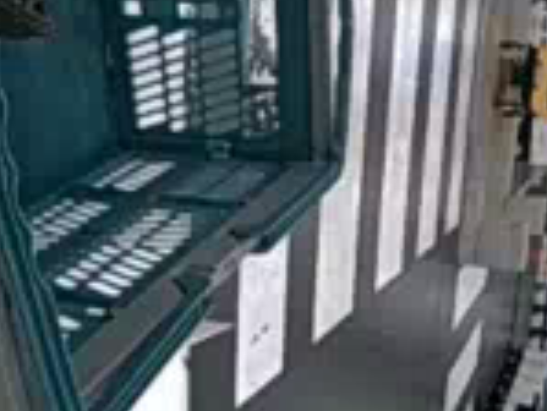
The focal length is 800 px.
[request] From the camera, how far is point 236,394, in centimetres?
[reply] 264.9
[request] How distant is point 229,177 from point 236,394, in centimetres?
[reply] 225.7
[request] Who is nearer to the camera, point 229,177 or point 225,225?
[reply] point 225,225
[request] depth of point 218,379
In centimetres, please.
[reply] 249.8
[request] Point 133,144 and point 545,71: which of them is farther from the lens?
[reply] point 545,71
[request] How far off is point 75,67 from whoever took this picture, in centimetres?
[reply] 51.0
